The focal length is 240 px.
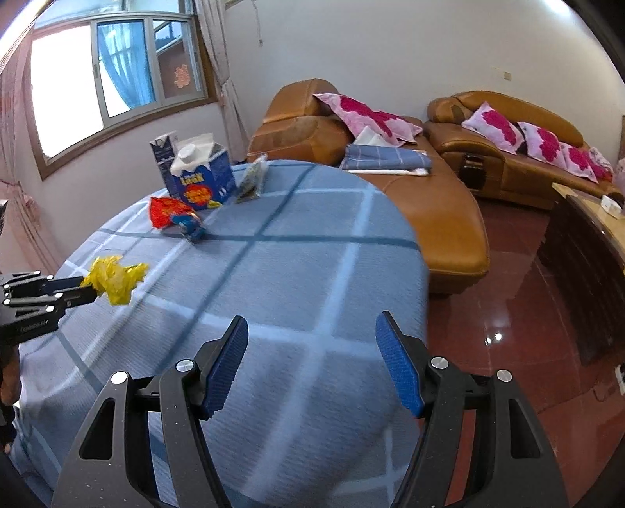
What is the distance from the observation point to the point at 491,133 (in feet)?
4.05

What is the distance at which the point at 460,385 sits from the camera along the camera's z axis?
0.06 meters

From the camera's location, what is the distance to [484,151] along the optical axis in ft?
3.80

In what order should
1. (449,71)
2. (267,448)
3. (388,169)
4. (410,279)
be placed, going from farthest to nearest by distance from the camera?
(449,71), (388,169), (410,279), (267,448)

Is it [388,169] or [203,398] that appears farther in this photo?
[388,169]

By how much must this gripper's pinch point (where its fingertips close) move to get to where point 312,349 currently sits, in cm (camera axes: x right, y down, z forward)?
(0.1, 1.9, 0.6)

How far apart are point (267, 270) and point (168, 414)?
160 mm

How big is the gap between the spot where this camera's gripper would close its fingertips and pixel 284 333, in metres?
0.03

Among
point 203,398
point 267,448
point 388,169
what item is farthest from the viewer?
point 388,169

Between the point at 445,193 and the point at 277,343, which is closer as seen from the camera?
the point at 277,343

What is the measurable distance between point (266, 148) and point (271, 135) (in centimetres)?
7.2

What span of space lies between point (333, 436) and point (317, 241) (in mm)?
165

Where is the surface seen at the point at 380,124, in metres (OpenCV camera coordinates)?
(0.417, -0.778, 1.222)

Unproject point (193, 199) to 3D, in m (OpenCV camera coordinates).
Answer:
(-0.181, -0.089, 0.338)

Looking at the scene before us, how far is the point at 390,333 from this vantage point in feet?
0.31

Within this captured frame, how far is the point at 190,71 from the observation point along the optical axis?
160.4cm

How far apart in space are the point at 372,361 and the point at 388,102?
2.48 m

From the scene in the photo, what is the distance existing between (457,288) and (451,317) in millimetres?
194

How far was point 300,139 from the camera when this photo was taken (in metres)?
1.02

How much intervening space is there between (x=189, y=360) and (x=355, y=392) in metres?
0.08

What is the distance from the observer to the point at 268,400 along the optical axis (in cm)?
11.3

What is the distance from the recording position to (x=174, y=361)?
0.470 feet

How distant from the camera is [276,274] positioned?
0.20 metres

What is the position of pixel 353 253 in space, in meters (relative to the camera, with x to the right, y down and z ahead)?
(0.037, -0.003, 0.200)

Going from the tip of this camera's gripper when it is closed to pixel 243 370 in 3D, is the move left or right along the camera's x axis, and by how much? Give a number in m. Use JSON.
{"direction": "left", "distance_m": 0.041}

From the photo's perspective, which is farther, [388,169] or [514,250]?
[514,250]

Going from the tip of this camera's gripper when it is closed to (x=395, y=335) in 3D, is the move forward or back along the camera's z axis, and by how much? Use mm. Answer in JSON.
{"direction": "back", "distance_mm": 39}
